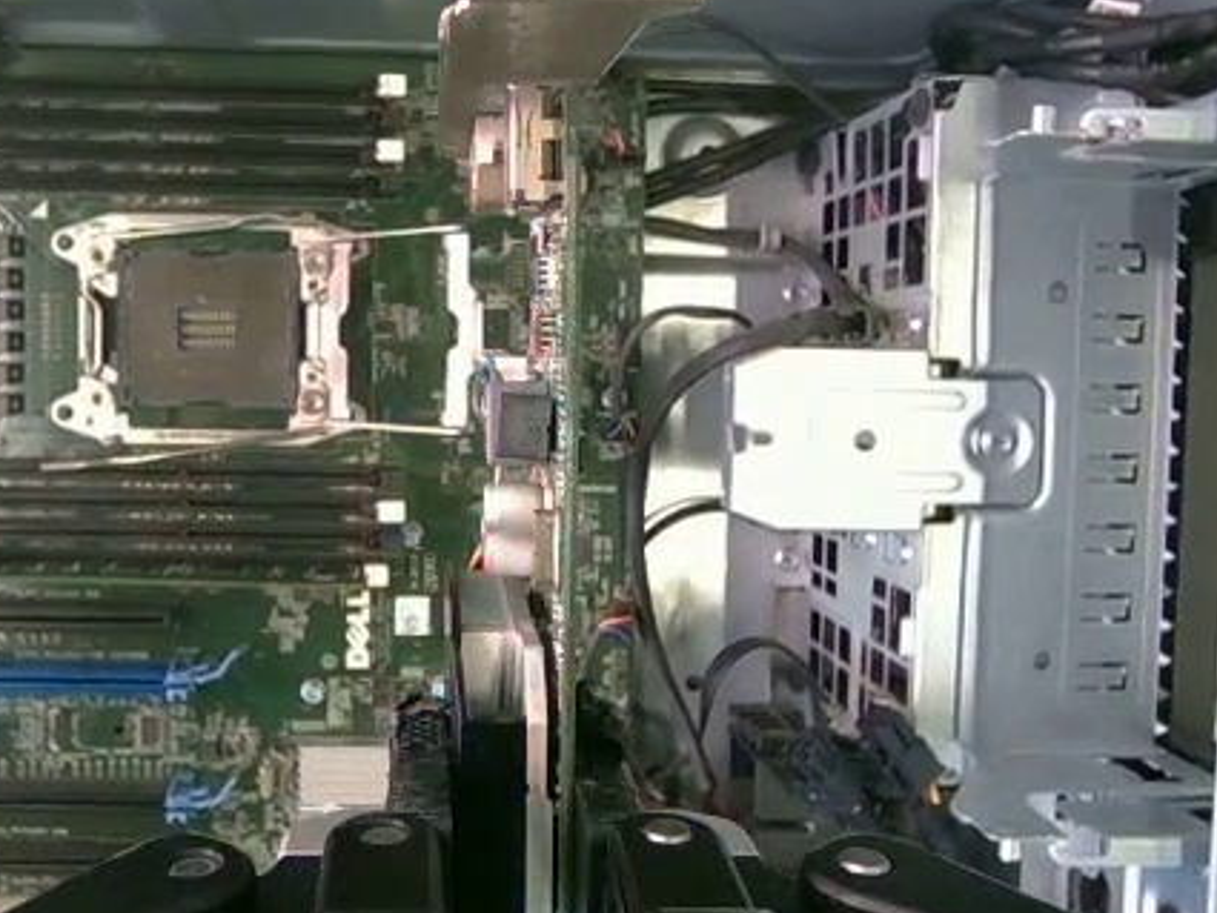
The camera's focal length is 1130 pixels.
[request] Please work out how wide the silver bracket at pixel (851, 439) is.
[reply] 48 mm
